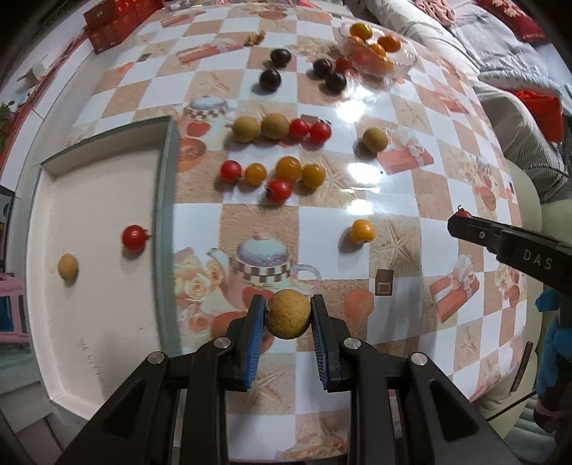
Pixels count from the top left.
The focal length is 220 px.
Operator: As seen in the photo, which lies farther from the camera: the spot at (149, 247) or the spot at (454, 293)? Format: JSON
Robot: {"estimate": "spot at (454, 293)"}
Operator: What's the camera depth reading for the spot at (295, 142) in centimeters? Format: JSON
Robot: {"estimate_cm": 20.3}
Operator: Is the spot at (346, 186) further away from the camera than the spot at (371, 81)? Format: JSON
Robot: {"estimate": false}
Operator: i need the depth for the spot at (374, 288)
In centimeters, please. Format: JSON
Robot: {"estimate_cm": 19.0}
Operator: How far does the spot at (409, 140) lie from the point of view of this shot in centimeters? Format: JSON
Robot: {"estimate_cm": 22.7}
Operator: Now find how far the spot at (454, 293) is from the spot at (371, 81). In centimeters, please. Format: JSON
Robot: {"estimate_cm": 30.6}
